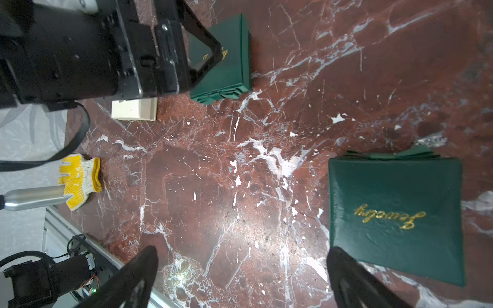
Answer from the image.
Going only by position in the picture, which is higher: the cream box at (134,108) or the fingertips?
the cream box at (134,108)
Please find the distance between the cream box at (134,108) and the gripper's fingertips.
around 11.9 inches
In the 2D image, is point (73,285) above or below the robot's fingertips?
below
